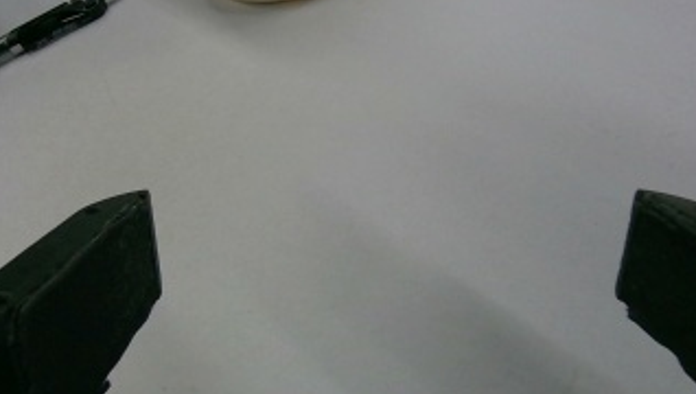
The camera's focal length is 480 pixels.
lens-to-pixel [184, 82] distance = 21.6 cm
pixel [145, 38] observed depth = 24.0 cm
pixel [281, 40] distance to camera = 22.3 cm
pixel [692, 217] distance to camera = 7.6 cm
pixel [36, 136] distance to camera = 21.1 cm
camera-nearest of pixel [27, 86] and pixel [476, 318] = pixel [476, 318]
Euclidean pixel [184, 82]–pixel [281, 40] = 4.9 cm
